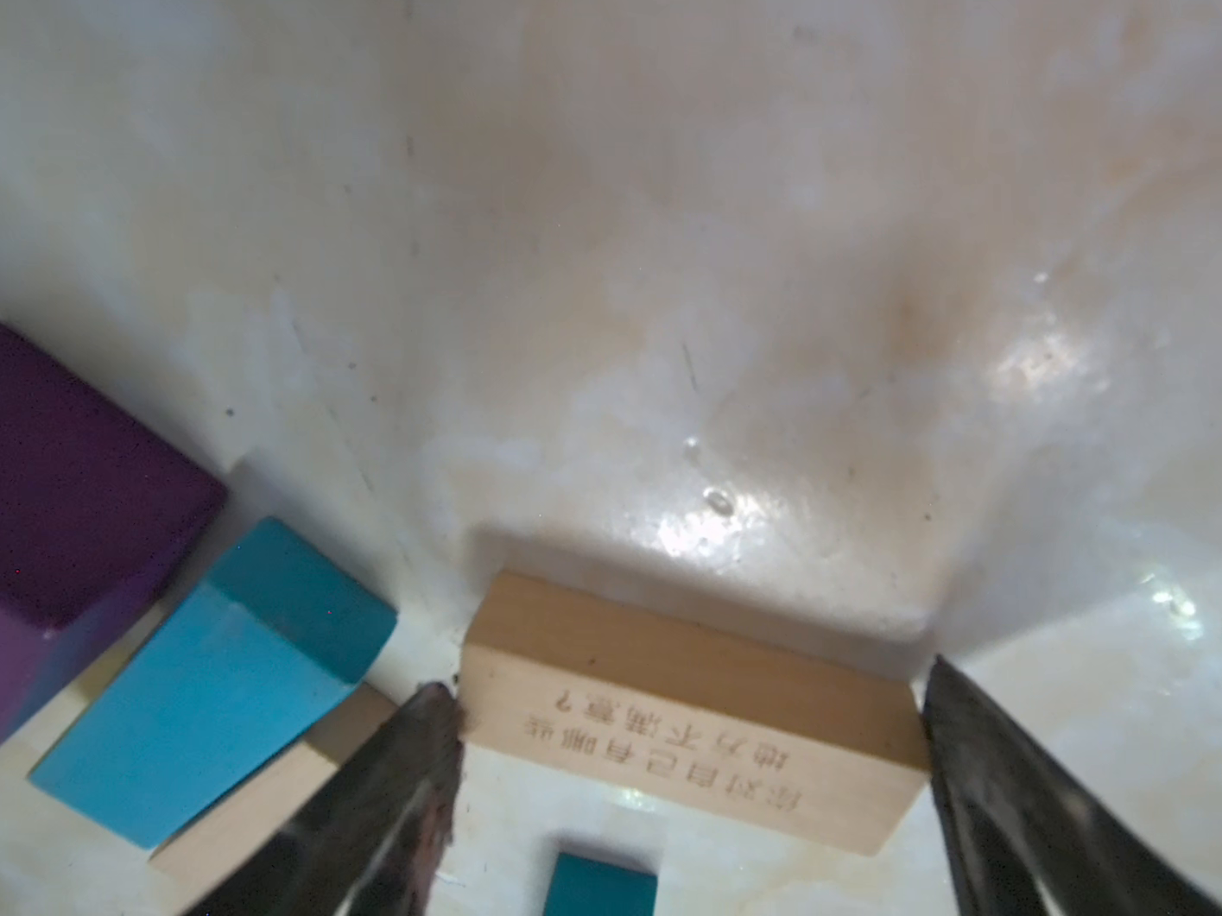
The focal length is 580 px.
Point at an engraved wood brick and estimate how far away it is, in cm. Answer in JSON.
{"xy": [689, 732], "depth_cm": 9.0}
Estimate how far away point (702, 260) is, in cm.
7.6
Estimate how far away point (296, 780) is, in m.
0.111
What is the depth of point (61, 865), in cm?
17.3
